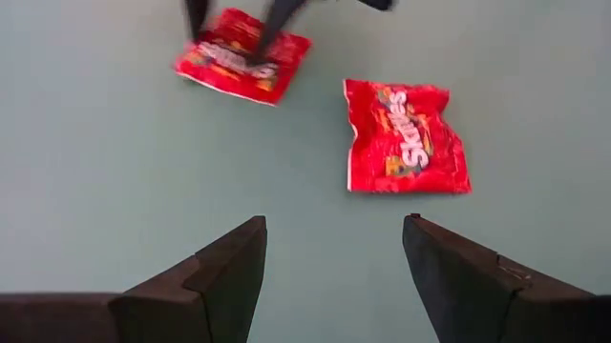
How far do I need to slide sideways to line up with the red packet near column 211, row 63?

Should be 76 mm left.

In the eye-in-hand camera, how far vertically is the red packet near column 211, row 63 from the gripper's approach line?

Moving 55 mm up aligns it.

if the hand moves 200 mm straight ahead, does it still fall short of the red packet near column 211, row 63
Return a boolean.

false

